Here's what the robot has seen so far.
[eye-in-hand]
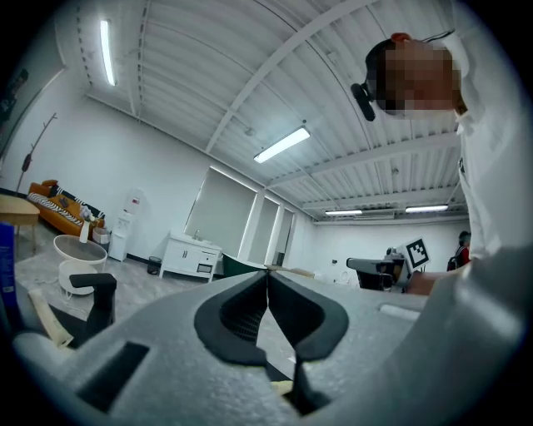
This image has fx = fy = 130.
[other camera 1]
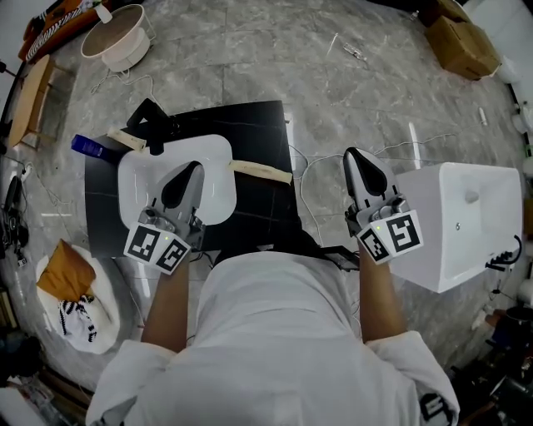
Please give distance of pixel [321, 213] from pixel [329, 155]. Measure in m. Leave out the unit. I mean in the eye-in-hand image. 3.05
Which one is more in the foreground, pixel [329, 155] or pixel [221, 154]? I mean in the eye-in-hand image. pixel [329, 155]
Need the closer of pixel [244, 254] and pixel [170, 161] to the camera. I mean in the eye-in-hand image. pixel [170, 161]
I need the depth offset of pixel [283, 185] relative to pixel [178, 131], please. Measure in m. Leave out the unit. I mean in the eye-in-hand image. 1.65
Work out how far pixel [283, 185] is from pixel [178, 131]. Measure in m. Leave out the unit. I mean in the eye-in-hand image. 3.13
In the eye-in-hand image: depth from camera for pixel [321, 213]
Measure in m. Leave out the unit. 4.79
